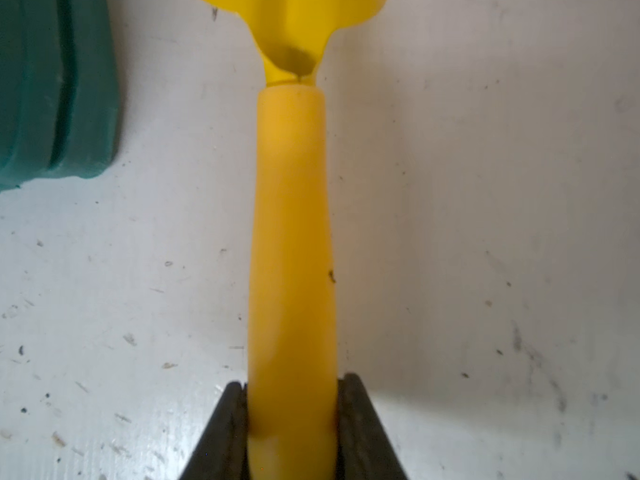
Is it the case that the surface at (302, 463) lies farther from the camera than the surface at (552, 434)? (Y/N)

N

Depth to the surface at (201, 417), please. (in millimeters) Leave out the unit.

119

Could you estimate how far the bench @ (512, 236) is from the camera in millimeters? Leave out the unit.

110

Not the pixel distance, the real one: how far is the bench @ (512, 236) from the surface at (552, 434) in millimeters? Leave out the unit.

59

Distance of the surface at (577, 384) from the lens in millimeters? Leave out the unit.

111

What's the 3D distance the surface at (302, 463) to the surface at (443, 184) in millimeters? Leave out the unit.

86

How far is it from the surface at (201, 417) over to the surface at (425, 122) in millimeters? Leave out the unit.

127

